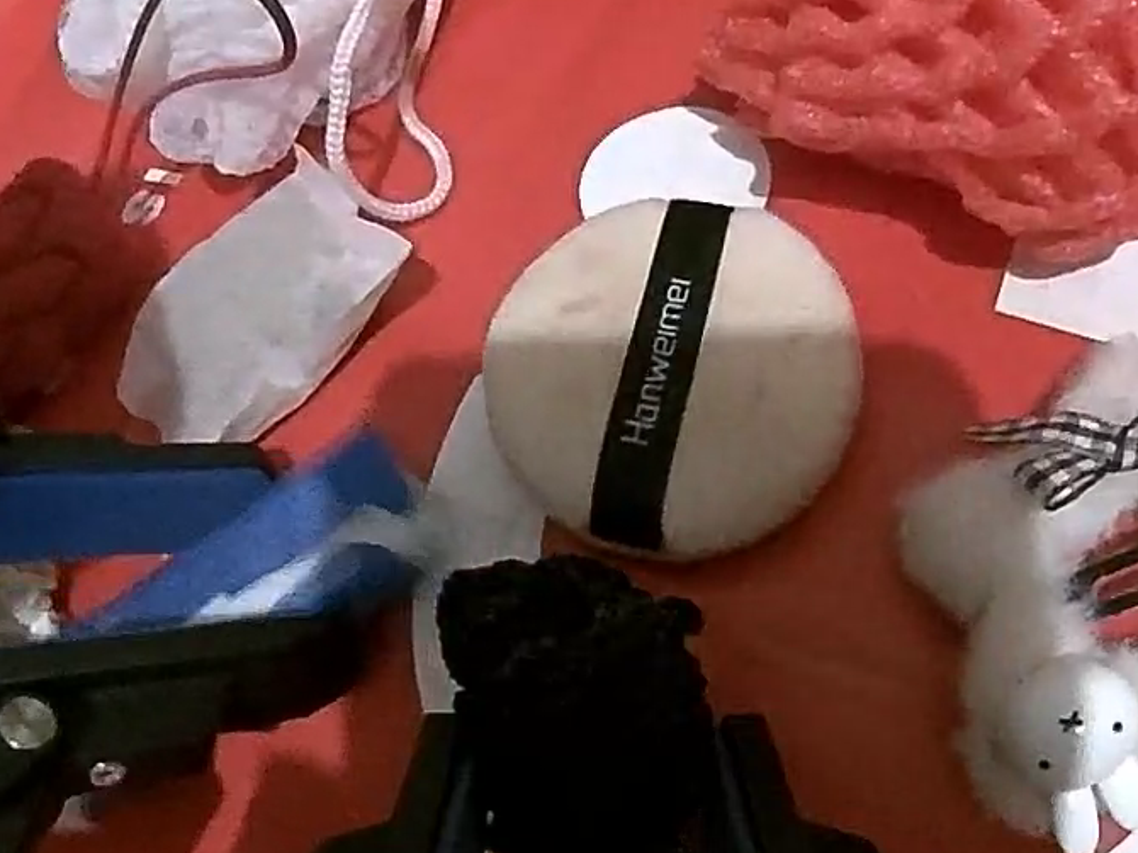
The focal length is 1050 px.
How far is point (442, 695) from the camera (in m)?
0.147
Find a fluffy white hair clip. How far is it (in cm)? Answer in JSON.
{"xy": [1108, 505], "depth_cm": 11.7}
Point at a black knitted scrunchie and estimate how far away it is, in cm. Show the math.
Location: (590, 728)
Edges: (477, 763), (711, 739)
Size in the image = sqrt((711 - 477)^2 + (763 - 739)^2) = 235 px
Physical size: about 2.4 cm
Distance from the camera = focal length * physical size / size in the image = 1050 * 2.4 / 235 = 10.7 cm
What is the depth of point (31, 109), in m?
0.218
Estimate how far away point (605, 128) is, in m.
0.176
